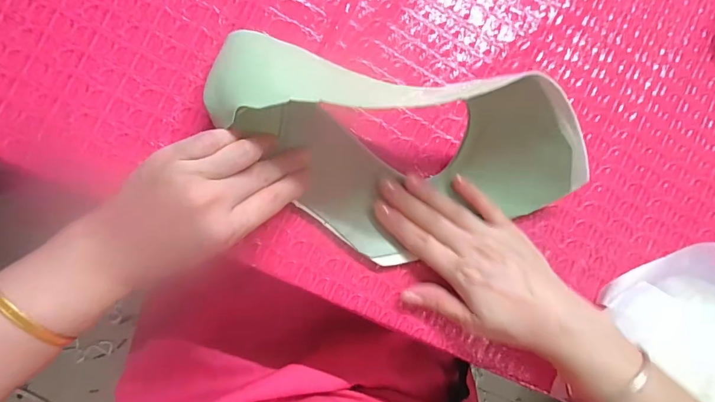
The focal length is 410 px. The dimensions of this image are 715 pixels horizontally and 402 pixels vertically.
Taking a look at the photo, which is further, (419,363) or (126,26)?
(419,363)

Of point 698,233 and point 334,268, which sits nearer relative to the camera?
point 334,268

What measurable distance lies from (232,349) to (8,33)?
30.8cm

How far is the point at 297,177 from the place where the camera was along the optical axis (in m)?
0.268

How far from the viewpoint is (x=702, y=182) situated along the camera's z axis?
34.3cm

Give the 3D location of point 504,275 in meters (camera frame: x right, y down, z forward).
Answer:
(0.098, 0.049, 0.273)

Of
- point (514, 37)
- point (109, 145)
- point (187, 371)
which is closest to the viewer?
point (109, 145)

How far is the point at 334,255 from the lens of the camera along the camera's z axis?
0.953 ft

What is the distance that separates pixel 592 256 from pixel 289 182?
243 millimetres

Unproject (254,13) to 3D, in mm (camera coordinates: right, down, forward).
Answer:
(-70, -128, 280)

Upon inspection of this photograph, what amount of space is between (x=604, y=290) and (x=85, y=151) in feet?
1.270

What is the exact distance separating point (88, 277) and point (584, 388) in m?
0.306

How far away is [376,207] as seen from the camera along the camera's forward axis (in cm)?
28.6

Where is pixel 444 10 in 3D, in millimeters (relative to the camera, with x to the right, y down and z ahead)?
(65, -143, 307)

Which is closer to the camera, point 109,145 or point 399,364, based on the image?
point 109,145

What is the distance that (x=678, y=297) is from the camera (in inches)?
12.29

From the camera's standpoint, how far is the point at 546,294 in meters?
0.271

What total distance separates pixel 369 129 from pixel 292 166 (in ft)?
0.209

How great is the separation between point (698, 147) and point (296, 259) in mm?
342

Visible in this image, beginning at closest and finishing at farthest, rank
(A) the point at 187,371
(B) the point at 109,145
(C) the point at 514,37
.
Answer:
(B) the point at 109,145 < (C) the point at 514,37 < (A) the point at 187,371

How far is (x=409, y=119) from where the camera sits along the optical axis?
0.300m

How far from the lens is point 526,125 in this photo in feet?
0.887

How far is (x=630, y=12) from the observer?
33.3 centimetres
